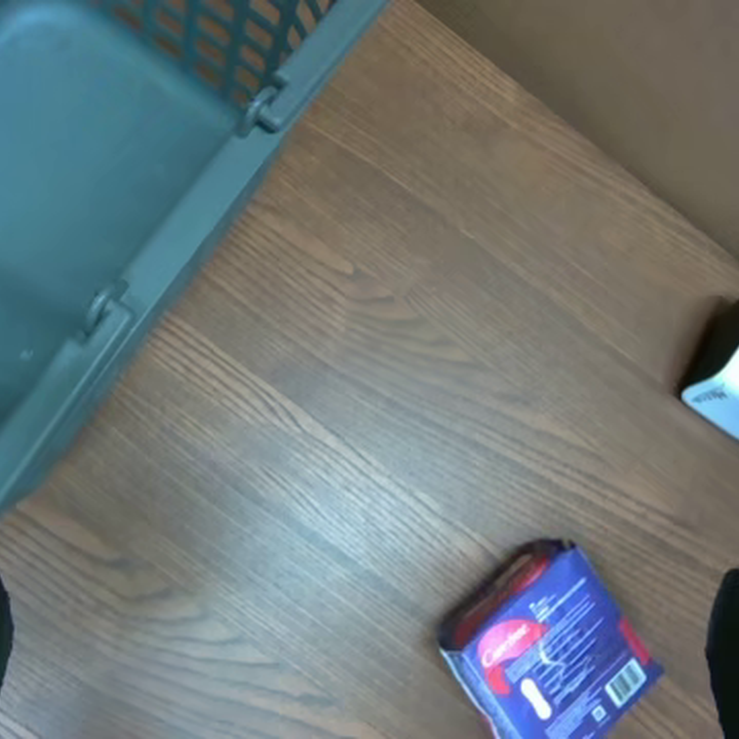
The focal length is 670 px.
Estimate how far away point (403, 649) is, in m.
0.50
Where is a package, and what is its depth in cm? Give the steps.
Position in the image: (547, 657)
Endpoints: (474, 701), (615, 605)
Size in the image = sqrt((615 - 474)**2 + (701 - 605)**2) = 171 px
True size ~ 12.7 cm
Depth = focal length * true size / size in the image = 670 * 12.7 / 171 = 49.8 cm
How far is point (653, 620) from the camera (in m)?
0.56
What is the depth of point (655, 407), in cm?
59.9
